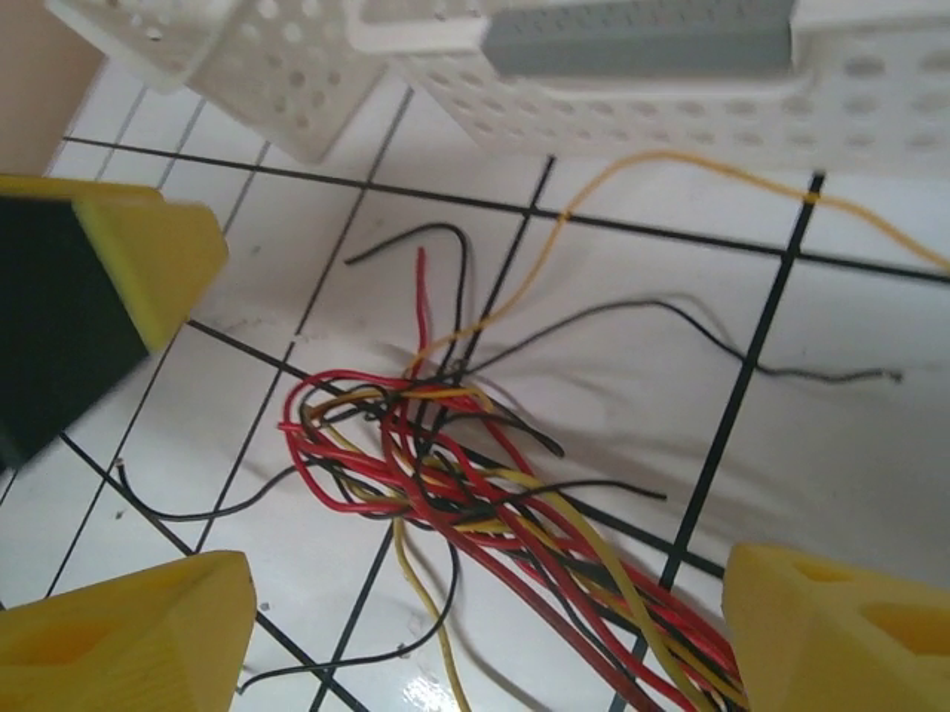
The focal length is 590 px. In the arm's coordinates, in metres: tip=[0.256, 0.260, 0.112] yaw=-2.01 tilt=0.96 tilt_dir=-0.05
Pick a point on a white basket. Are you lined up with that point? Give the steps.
White basket: at (863, 104)
Spot straight below the gripper: (641, 588)
Offset right in the picture: about 0.079 m
Offset up in the picture: about 0.110 m
Picture right, in the arm's axes = (cos(yaw), sin(yaw)) = (cos(-2.01), sin(-2.01)) = (-0.425, -0.905)
Picture up, in the arm's axes = (-sin(yaw), cos(yaw)) = (0.905, -0.425)
Move = offset right * picture right + offset up * picture up = 0.079 * (-0.425, -0.905) + 0.110 * (0.905, -0.425) = (0.066, -0.118) m
New position = tip + move = (0.256, 0.260) + (0.066, -0.118) = (0.322, 0.142) m
Distance to move = sqrt(0.066^2 + (-0.118)^2) = 0.135 m
Lined up (within 0.02 m)? 0.135 >= 0.02, so no
